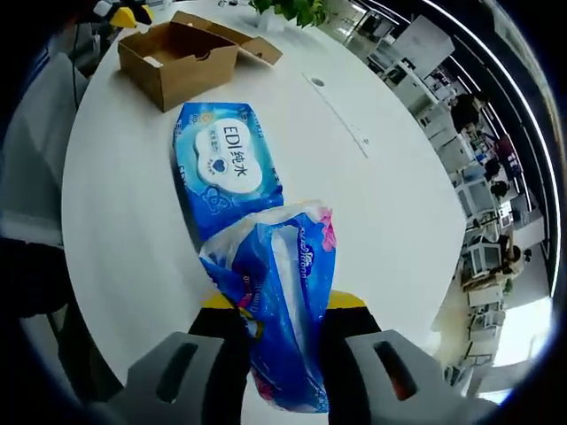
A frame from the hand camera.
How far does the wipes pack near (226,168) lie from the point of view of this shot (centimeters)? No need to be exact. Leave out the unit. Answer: 20
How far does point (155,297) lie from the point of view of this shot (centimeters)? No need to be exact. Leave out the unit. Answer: 16
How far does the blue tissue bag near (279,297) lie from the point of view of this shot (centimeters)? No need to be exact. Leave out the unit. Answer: 7
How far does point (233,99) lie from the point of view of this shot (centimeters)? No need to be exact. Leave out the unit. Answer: 29
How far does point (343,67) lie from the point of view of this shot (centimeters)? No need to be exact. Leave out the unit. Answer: 55
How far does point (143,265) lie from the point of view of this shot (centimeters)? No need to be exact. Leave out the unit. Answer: 16
